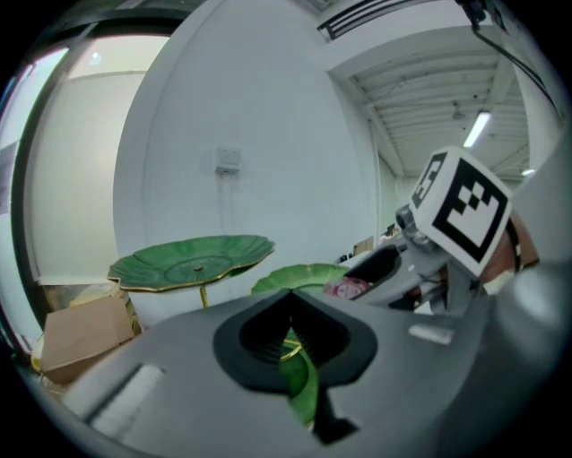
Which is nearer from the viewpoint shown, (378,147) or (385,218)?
(378,147)

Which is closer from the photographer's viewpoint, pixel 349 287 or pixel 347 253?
pixel 349 287

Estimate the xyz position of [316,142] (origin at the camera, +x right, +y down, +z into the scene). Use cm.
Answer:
(19.3, -54.4, 74.1)

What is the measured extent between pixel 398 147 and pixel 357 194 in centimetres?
296.5

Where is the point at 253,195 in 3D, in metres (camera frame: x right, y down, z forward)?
(-0.130, -0.132, 0.518)

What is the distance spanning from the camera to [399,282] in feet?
0.285

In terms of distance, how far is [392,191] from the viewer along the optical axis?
3327 mm

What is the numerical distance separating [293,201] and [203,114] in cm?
52.8

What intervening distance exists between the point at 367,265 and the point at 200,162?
530mm

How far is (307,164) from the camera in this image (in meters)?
0.694

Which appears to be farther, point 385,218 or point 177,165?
point 385,218

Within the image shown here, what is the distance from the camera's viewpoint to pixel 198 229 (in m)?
0.400

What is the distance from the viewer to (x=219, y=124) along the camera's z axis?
392 mm

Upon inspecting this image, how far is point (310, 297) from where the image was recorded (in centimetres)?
8.9

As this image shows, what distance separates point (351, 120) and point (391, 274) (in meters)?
1.648

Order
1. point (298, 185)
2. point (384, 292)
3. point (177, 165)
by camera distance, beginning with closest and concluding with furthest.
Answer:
point (384, 292), point (177, 165), point (298, 185)

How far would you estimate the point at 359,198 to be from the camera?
118.1 cm

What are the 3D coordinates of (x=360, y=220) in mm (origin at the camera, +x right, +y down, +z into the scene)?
(738, -85, 1228)

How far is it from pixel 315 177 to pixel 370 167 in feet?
4.031

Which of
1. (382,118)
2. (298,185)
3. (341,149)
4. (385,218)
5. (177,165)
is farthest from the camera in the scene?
(385,218)

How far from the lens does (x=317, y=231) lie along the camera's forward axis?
78.6cm

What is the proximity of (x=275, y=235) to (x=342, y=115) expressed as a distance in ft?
4.147

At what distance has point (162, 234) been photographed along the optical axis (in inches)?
12.84
